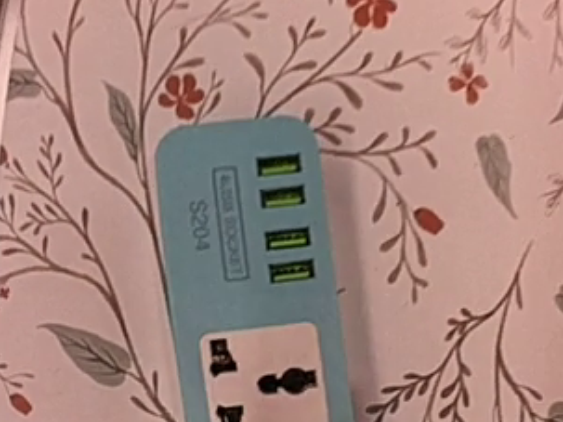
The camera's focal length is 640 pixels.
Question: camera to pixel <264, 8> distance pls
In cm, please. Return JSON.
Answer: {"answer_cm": 22.3}

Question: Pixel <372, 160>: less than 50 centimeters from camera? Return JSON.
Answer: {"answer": true}

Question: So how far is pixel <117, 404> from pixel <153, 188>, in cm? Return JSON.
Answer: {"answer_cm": 7.4}

